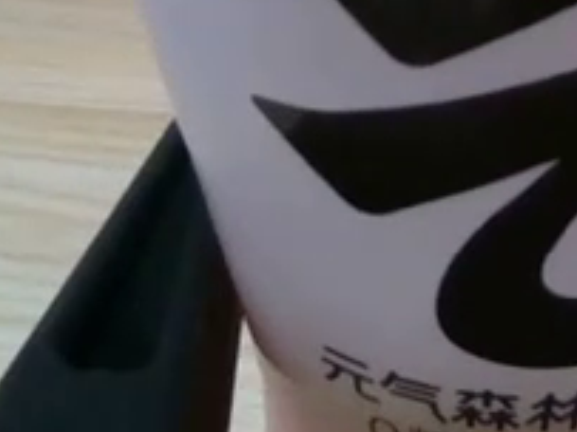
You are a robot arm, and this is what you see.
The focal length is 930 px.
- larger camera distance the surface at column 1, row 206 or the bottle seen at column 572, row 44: The surface at column 1, row 206
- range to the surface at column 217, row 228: 0.092 metres
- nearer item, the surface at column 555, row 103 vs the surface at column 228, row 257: The surface at column 555, row 103
